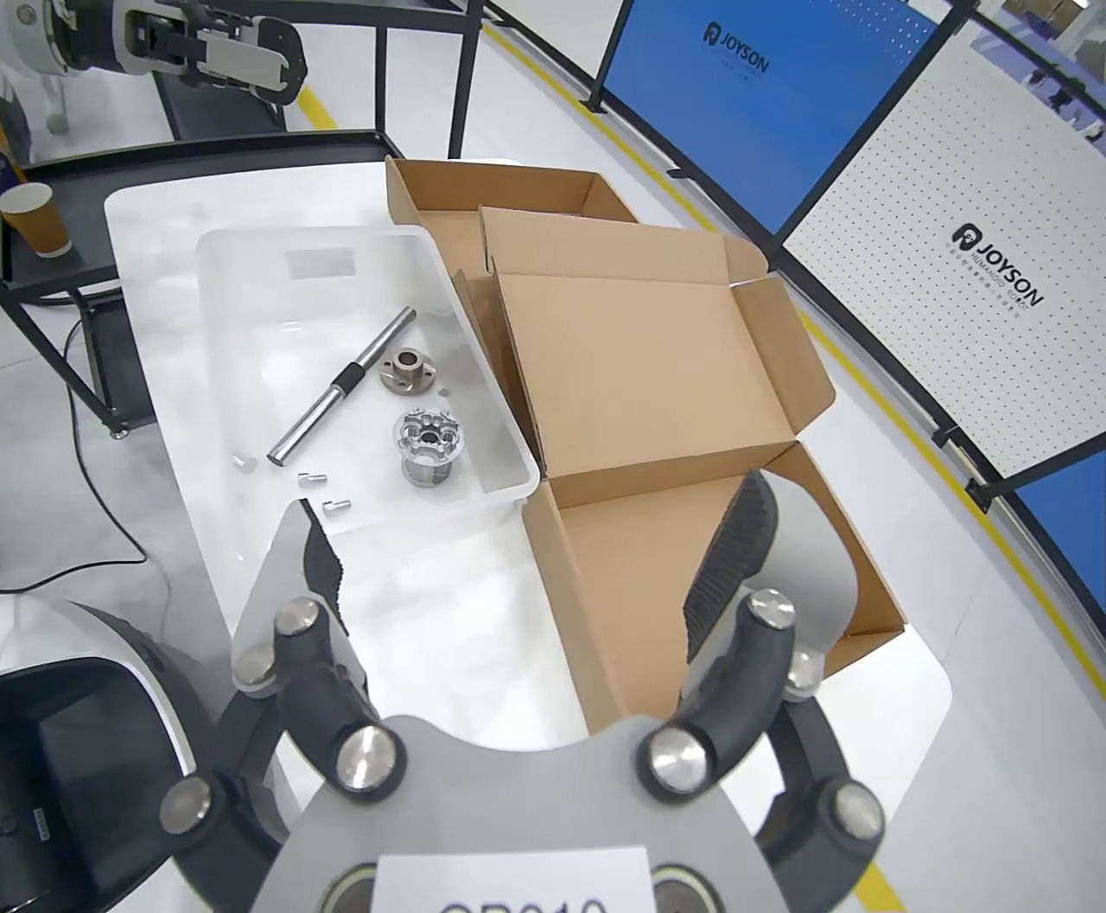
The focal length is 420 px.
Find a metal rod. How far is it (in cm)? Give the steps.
Position in the image: (351, 375)
Edge pixels: (272, 462), (412, 308)
Span in pixels = √((412 - 272)² + (462 - 308)²) = 208 px
Actual span ≈ 20.8 cm
Depth = focal length · actual span / span in pixels = 420 · 20.8 / 208 = 42.0 cm
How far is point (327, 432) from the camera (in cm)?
38.3
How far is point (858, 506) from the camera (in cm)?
137.9
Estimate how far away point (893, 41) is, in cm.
127.8
